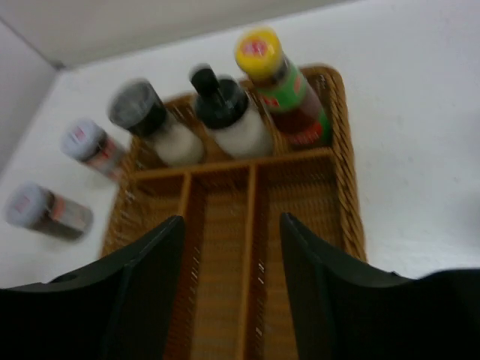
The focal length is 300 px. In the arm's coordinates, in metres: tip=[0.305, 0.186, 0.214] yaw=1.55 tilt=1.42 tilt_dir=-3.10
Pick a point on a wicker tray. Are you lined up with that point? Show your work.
Wicker tray: at (232, 310)
Spot straight below the gripper: (309, 290)
Gap right in the image ≈ -0.082 m
Gap up in the image ≈ -0.017 m
Image right, in the arm's axes = (cos(yaw), sin(yaw)) = (cos(1.55), sin(1.55)) = (0.021, 1.000)
Image up, in the arm's axes = (-sin(yaw), cos(yaw)) = (-1.000, 0.021)
Move = gap right * image right + gap up * image up = -0.082 * (0.021, 1.000) + (-0.017) * (-1.000, 0.021) = (0.015, -0.082) m
New position = tip + move = (0.305, 0.186) + (0.015, -0.082) = (0.320, 0.104) m
Distance to move = sqrt(0.015^2 + (-0.082)^2) = 0.083 m
Lined up (within 0.02 m)? 0.083 >= 0.02, so no
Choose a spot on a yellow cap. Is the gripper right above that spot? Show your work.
Yellow cap: at (259, 54)
Spot straight below the gripper: (309, 290)
Gap right in the image ≈ 0.021 m (measured parallel to the ground, though from here the point appears left of the landing spot)
Gap up in the image ≈ 0.119 m
Image right, in the arm's axes = (cos(yaw), sin(yaw)) = (cos(1.55), sin(1.55)) = (0.021, 1.000)
Image up, in the arm's axes = (-sin(yaw), cos(yaw)) = (-1.000, 0.021)
Move = gap right * image right + gap up * image up = 0.021 * (0.021, 1.000) + 0.119 * (-1.000, 0.021) = (-0.119, 0.023) m
New position = tip + move = (0.305, 0.186) + (-0.119, 0.023) = (0.186, 0.209) m
Distance to move = sqrt((-0.119)^2 + 0.023^2) = 0.121 m
Lined up (within 0.02 m)? 0.121 >= 0.02, so no
